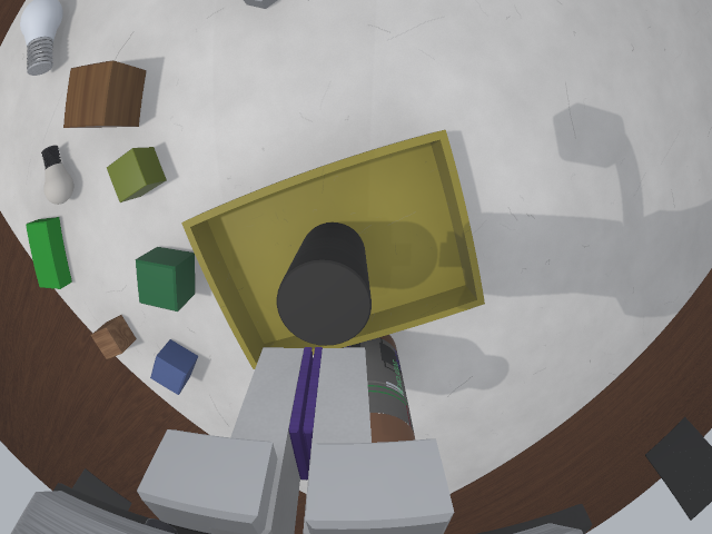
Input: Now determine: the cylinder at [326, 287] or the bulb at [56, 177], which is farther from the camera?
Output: My answer is the bulb.
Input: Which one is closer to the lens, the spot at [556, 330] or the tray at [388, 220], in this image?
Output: the tray at [388, 220]
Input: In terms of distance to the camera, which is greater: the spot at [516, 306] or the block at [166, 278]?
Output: That's the spot at [516, 306].
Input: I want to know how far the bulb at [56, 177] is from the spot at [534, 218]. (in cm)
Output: Roughly 37.4 cm.
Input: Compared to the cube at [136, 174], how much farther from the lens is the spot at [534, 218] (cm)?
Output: That's about 4.2 cm.
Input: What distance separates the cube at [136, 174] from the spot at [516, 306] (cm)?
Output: Just about 29.6 cm.
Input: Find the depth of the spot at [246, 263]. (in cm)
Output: About 22.5 cm.
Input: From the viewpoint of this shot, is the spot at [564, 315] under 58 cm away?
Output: Yes
